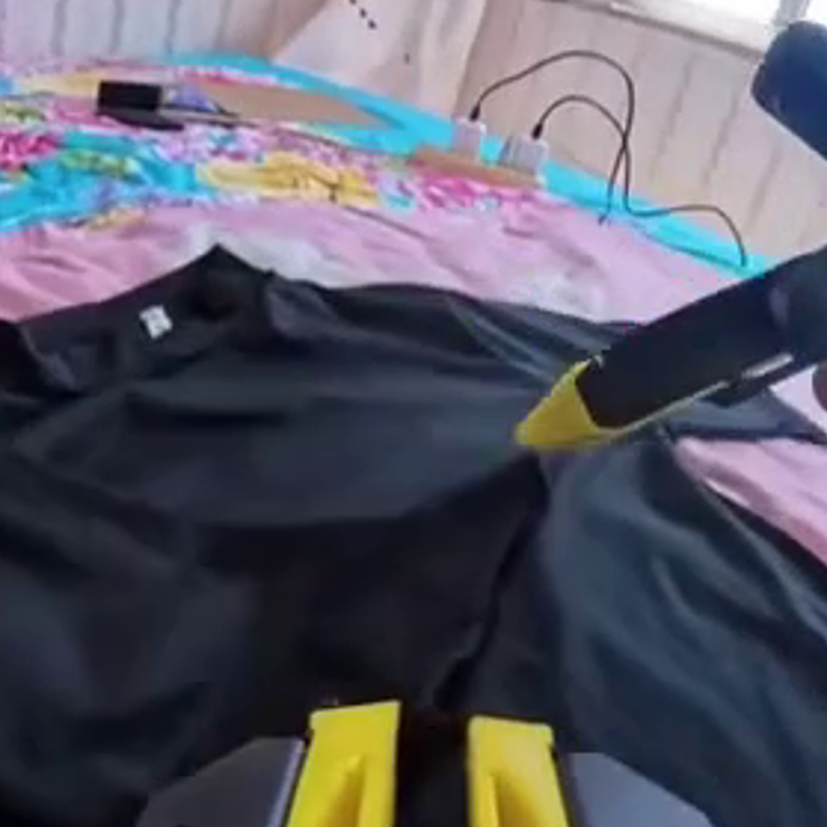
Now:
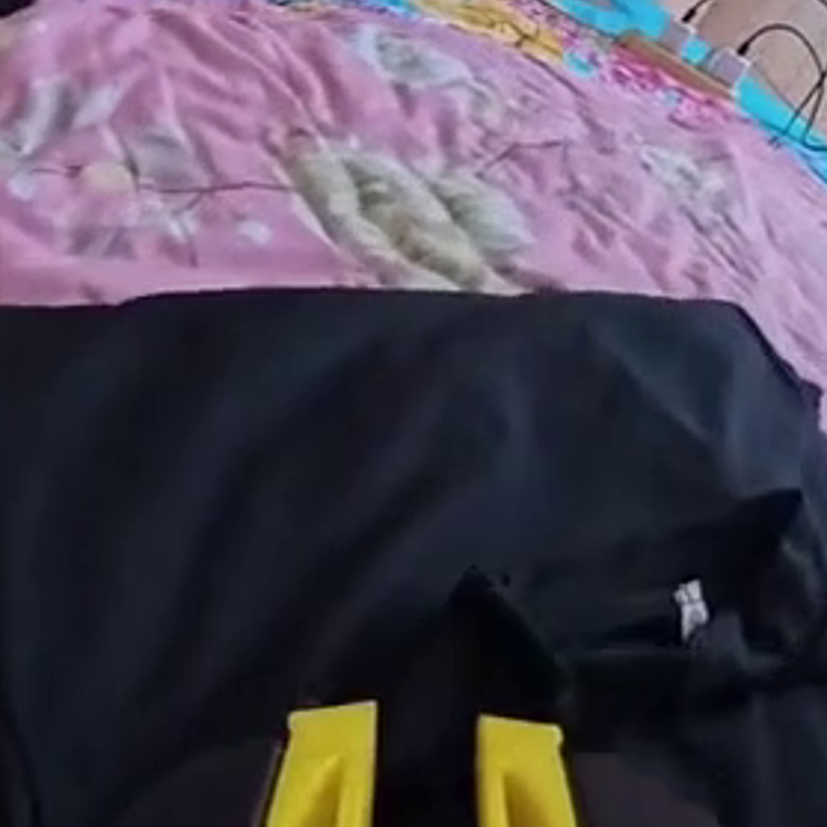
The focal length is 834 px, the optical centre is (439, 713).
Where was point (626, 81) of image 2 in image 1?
[445, 203]
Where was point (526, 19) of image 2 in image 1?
[322, 166]
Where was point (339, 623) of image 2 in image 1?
out of view
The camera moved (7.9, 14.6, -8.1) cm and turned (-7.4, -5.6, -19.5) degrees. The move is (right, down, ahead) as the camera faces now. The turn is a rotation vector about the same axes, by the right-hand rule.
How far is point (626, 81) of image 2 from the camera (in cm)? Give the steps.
In image 1: (445, 203)
Lens distortion: too large to triangulate
Depth ≈ 99.0 cm
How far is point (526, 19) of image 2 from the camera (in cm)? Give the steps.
In image 1: (322, 166)
Lens distortion: too large to triangulate
Depth ≈ 96.0 cm
